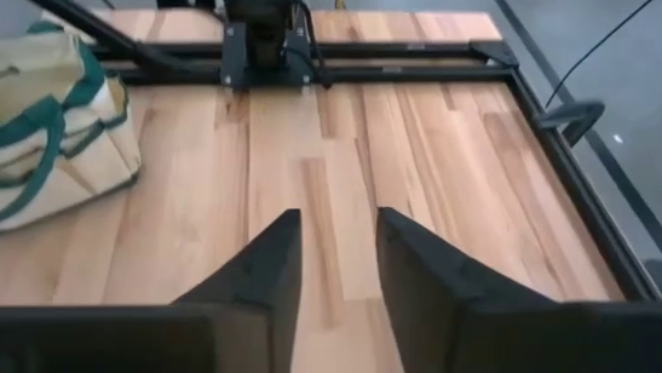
distance, fingertips to the tan gardening bag at (17, 131): 12.4 inches
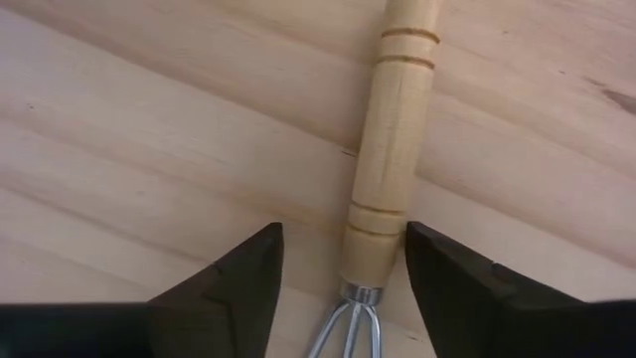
distance, fingertips to the wooden-handled mini rake at (393, 149): 1.4 inches
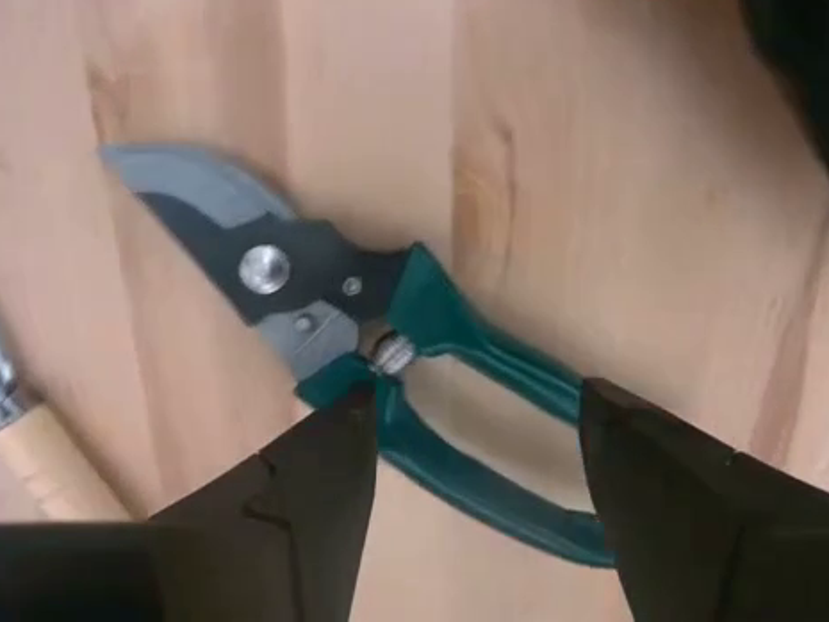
distance, fingertips to the pruning shears at (382, 362): 1.6 inches
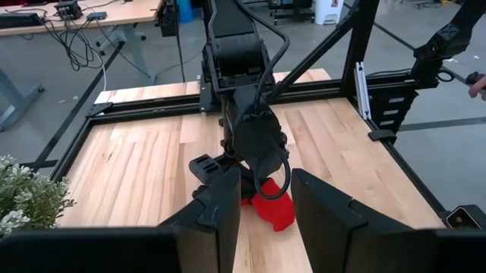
distance, fingertips to the glove at (275, 211): 12.6 inches
